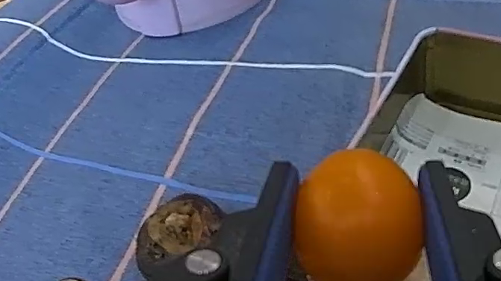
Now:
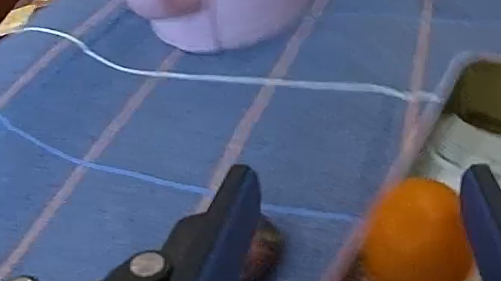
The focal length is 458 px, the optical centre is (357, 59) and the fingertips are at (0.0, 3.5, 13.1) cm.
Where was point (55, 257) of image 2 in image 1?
[16, 252]
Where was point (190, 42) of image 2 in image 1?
[154, 27]
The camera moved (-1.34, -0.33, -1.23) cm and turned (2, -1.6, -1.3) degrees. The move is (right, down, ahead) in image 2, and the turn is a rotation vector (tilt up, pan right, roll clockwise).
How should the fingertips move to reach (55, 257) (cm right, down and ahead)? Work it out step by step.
Same point in image 1: (16, 252)
Lens distortion: too large to triangulate
Estimated depth ≈ 17.0 cm
Right of the camera ≈ -14.6 cm
Down from the camera ≈ 9.6 cm
From the fingertips = (right, down, depth) − fingertips = (-14.6, 9.6, 17.0) − (0.0, 3.5, 13.1) = (-14.6, 6.1, 3.9) cm
Between the fingers? no
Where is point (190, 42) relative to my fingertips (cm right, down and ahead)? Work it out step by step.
Same point in image 1: (154, 27)
Lens distortion: too large to triangulate
Estimated depth ≈ 31.8 cm
Right of the camera ≈ -12.2 cm
Down from the camera ≈ -1.2 cm
From the fingertips = (right, down, depth) − fingertips = (-12.2, -1.2, 31.8) − (0.0, 3.5, 13.1) = (-12.2, -4.7, 18.7) cm
Between the fingers? no
